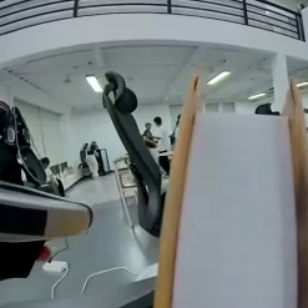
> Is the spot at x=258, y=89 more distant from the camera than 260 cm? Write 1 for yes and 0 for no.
1
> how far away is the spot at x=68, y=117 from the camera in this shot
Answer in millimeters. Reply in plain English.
The camera is separated from the spot at x=68, y=117 by 7388 mm.
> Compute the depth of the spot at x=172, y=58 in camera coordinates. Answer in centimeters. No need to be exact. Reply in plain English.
From the viewpoint of this photo, the spot at x=172, y=58 is 402 cm away.
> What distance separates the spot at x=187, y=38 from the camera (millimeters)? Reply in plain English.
The spot at x=187, y=38 sits 2939 mm from the camera.
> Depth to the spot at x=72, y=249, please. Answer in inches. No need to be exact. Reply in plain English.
In this image, the depth of the spot at x=72, y=249 is roughly 68 in.
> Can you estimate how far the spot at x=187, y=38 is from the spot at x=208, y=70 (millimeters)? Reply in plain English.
The straight-line distance between the spot at x=208, y=70 and the spot at x=187, y=38 is 2077 mm.
